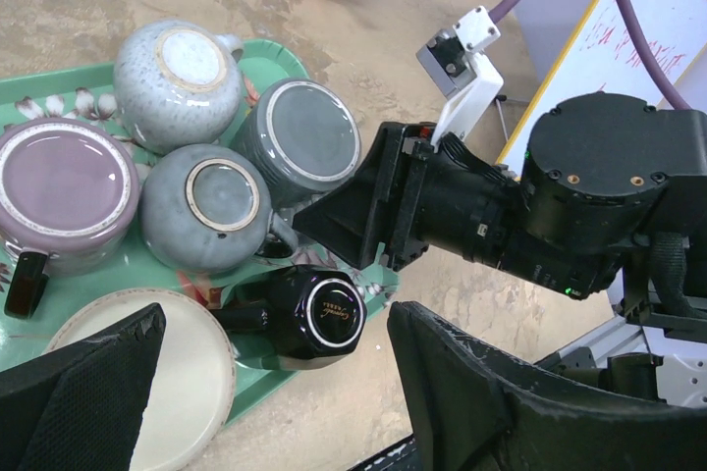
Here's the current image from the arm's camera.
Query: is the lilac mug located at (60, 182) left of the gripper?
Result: yes
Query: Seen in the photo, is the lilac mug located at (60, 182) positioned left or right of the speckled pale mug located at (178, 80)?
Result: left
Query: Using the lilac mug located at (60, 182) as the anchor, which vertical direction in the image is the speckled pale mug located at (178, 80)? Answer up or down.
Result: up
